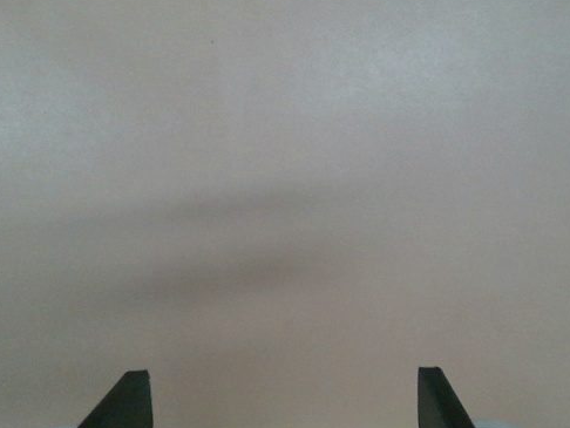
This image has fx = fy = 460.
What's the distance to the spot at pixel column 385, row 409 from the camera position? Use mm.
678 mm
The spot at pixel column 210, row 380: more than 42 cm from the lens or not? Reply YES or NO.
YES
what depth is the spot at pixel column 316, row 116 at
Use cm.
59.4 cm
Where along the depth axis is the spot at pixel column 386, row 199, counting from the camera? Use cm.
60.9 cm
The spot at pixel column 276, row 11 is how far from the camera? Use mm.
570 mm
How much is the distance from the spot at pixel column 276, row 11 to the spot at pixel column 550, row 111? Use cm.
37.6 cm
